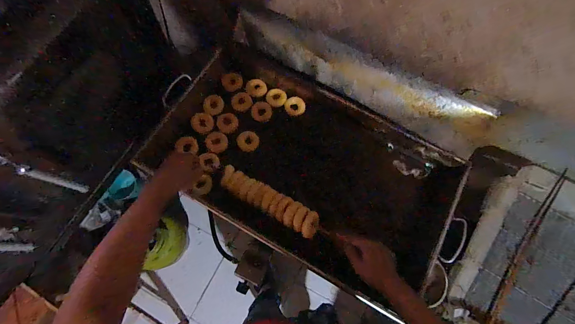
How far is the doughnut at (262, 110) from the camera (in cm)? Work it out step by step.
Edges: (250, 111), (272, 111)
Real size: about 7.8 cm
Size in the image = 272 - 250 = 22 px
Focal length: about 270 px
Depth = focal length * real size / size in the image = 270 * 7.8 / 22 = 95.7 cm
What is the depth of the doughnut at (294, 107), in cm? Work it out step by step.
Edges: (284, 106), (305, 106)
Real size: about 7.8 cm
Size in the image = 305 - 284 = 21 px
Depth = focal length * real size / size in the image = 270 * 7.8 / 21 = 100.3 cm
